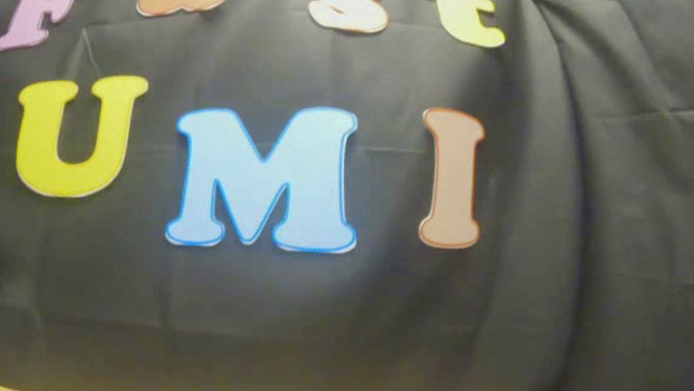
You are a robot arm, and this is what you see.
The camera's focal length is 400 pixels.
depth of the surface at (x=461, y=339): 494 mm
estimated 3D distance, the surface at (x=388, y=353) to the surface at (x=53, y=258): 468 mm
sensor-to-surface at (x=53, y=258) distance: 397 mm
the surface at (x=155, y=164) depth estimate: 449 mm
